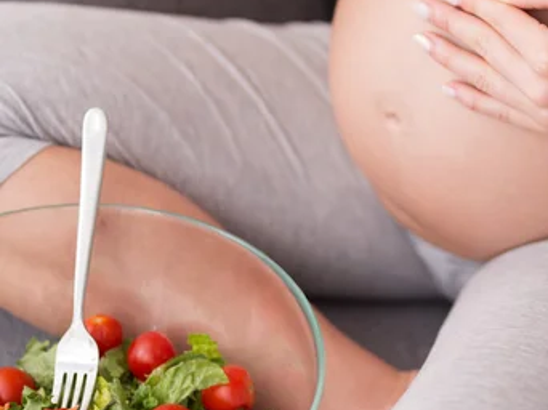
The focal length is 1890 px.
**Would the spot at x=346, y=205 be farther from the viewpoint than the white plastic fork near x=76, y=337?
Options: Yes | No**
Yes

**Give the depth of the spot at x=519, y=356 relative to the camera.
Options: 0.940 m | 1.328 m**
0.940 m

**Tell me the distance from the viewpoint to the spot at x=495, y=189.
Options: 1.059 m | 2.031 m**
1.059 m

**The spot at x=128, y=247 — depth?
Options: 3.859 m | 2.028 m | 1.065 m | 0.560 m**
1.065 m

**Straight-line distance, the white plastic fork near x=76, y=337 to the spot at x=128, y=247?
Options: 0.076 m | 0.158 m**
0.076 m

**Could you work out the distance between the spot at x=346, y=205 and the spot at x=519, y=356?
Options: 0.737 m | 0.438 m | 0.260 m | 0.155 m**
0.260 m

